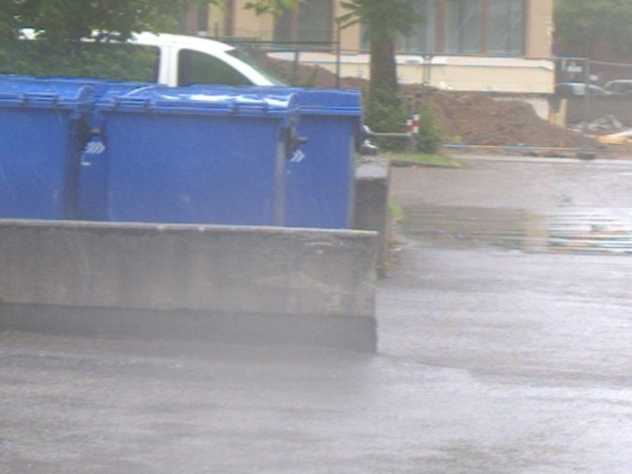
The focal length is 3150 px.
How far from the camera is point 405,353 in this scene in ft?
54.4

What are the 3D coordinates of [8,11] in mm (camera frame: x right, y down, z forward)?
(-2467, -1799, 25159)

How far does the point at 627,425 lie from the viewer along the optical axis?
13.5m

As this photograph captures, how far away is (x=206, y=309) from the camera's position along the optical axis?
1499cm

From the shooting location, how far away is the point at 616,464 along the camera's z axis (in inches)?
478

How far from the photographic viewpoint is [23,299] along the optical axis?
592 inches

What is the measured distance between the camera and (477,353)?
16.7m

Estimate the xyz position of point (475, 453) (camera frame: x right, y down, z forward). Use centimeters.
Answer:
(63, 85, 1256)

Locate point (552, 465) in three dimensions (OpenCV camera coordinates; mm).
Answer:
(893, 857, 12070)

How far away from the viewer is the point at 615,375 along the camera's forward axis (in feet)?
50.7

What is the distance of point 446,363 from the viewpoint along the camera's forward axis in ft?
52.3

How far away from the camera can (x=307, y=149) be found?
1958cm
